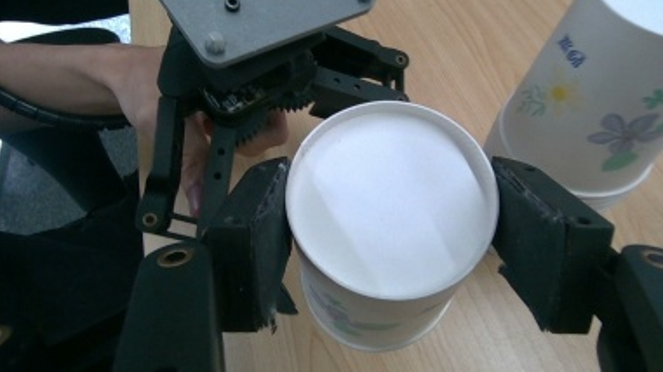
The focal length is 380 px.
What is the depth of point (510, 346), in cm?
22.6
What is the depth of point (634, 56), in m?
0.118
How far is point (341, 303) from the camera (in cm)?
9.2
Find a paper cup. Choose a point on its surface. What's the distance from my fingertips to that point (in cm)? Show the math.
Where the fingertips would meet: pixel (385, 192), depth ≈ 11.2 cm
Paper cup: pixel (390, 199), depth ≈ 9.3 cm
Forward = object depth - fingertip depth = 9.3 - 11.2 = -1.9 cm
Right of the fingertips ≈ 0.0 cm
Down from the fingertips ≈ 0.0 cm
Straight-line distance = sqrt(forward^2 + right^2 + down^2) = sqrt((-1.9)^2 + 0.0^2 + 0.0^2) = 1.9 cm
